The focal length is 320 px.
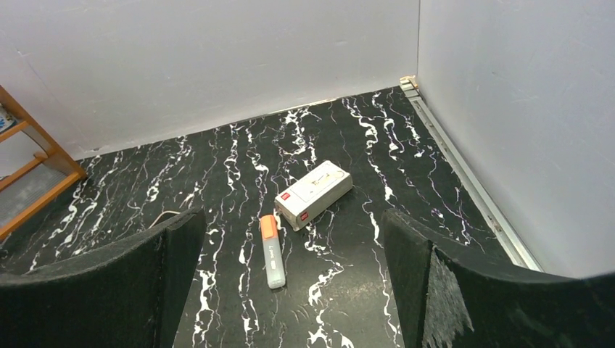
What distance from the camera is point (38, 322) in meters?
0.057

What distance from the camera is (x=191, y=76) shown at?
665 mm

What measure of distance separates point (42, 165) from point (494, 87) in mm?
880

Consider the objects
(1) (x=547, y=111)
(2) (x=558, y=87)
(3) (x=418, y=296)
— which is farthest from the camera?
(1) (x=547, y=111)

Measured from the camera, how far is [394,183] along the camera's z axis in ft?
1.645

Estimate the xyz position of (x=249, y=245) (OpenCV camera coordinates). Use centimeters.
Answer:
(-8.8, 10.2, 47.1)

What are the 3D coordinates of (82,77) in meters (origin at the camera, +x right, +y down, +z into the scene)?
(-0.467, -0.207, 0.643)

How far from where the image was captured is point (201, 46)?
627 millimetres

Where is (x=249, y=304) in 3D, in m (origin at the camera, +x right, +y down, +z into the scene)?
(-0.076, 0.164, 0.405)

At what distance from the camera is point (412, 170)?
1.681 feet

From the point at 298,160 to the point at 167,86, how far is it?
0.341 metres

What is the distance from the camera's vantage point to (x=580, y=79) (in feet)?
0.921

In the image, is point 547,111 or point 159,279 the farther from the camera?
point 547,111

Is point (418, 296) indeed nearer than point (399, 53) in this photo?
Yes

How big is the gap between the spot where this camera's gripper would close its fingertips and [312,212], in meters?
0.326

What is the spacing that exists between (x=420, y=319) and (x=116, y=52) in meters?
0.727

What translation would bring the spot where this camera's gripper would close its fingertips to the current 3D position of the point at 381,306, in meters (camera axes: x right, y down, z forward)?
(0.094, 0.136, 0.222)

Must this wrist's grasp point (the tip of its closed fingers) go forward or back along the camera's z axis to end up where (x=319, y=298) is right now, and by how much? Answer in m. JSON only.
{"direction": "forward", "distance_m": 0.243}

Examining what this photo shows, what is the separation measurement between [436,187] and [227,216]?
1.104ft

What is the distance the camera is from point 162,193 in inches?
23.45

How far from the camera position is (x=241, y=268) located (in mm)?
445

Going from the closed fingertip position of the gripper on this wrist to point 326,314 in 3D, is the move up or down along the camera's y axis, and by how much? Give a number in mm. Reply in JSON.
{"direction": "down", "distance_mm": 148}

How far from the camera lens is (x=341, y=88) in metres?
0.715

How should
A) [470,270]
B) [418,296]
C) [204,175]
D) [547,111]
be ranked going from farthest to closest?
[204,175] → [547,111] → [418,296] → [470,270]

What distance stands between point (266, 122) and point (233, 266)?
0.349 meters

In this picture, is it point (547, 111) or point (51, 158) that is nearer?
point (547, 111)

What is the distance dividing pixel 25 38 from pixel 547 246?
0.908m
